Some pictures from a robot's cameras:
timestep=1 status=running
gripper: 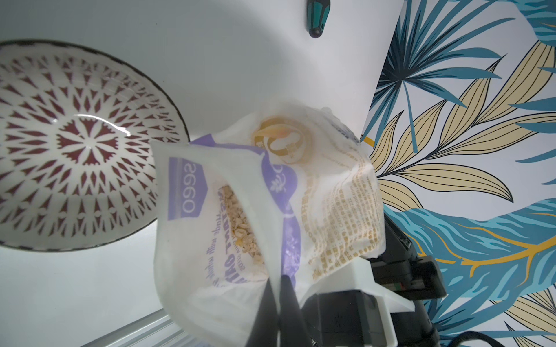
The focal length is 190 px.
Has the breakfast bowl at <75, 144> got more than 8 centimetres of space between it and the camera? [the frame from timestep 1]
Yes
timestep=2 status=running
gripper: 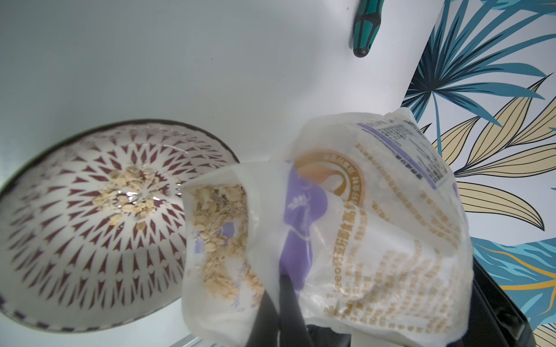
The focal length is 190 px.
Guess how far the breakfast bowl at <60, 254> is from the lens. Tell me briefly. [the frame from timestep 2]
Around 10.1 centimetres.
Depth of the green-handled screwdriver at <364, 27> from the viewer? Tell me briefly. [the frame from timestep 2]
About 24.1 centimetres.
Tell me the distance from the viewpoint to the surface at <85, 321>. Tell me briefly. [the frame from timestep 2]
Somewhere near 9.9 centimetres.
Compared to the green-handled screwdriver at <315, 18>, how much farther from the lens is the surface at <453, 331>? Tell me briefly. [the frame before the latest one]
Estimated 21.1 centimetres.
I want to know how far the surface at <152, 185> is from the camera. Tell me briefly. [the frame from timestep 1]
Close to 16.6 centimetres.
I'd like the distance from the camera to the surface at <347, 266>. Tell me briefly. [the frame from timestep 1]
Around 12.8 centimetres.
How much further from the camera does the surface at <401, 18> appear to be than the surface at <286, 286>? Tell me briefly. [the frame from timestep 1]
About 46.9 centimetres.
